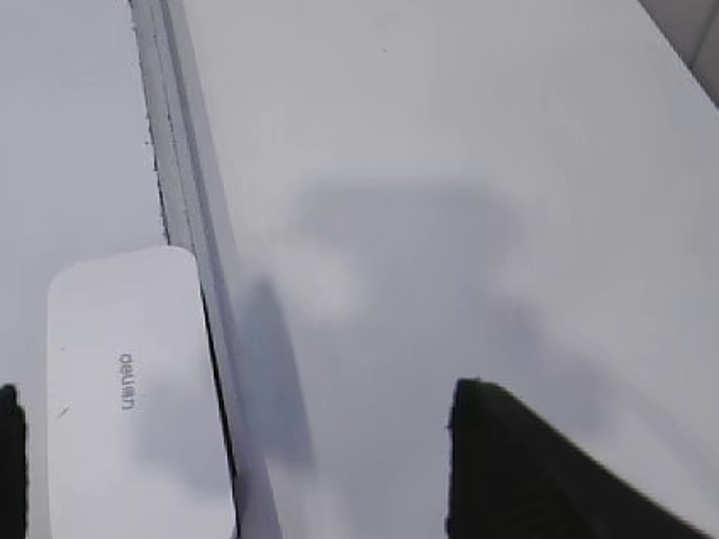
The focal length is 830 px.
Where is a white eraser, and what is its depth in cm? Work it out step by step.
Location: (133, 414)
Opposite edges: (48, 430), (220, 408)
Apparent size = sqrt((220 - 48)^2 + (430 - 408)^2) = 173 px
True size ≈ 6.1 cm
Depth = focal length * true size / apparent size = 830 * 6.1 / 173 = 29.3 cm
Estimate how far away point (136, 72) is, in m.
0.451
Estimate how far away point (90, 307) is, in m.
0.327
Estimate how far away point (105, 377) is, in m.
0.303
